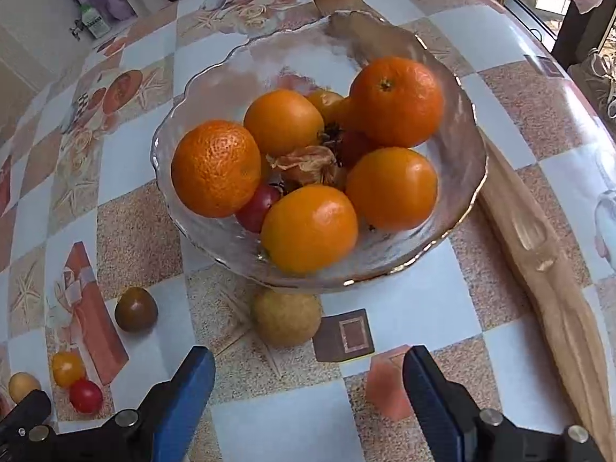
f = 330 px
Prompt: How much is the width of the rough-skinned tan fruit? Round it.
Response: It measures about 0.03m.

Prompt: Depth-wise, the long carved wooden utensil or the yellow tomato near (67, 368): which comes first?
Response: The long carved wooden utensil is nearer.

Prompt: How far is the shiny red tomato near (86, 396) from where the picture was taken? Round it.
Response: 0.14m from the camera.

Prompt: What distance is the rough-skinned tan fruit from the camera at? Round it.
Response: About 0.12m from the camera.

